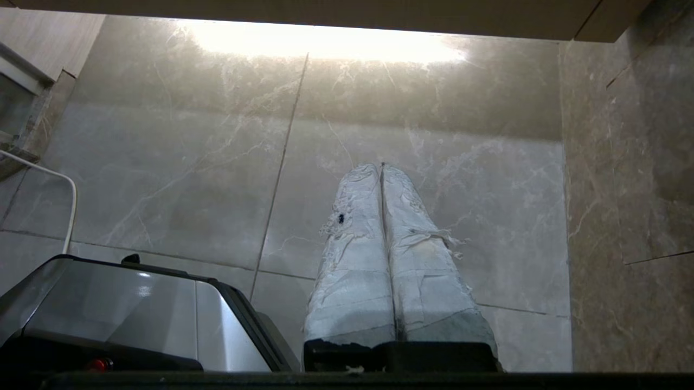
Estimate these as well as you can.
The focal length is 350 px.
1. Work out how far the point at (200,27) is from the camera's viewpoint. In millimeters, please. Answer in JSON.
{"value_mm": 853}
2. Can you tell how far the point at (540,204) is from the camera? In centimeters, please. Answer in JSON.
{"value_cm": 64.4}
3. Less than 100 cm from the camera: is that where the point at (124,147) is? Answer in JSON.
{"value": true}
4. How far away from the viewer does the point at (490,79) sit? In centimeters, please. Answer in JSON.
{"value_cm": 73.2}
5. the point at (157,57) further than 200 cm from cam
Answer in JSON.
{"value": false}
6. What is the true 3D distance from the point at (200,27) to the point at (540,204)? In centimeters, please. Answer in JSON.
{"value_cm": 85.3}
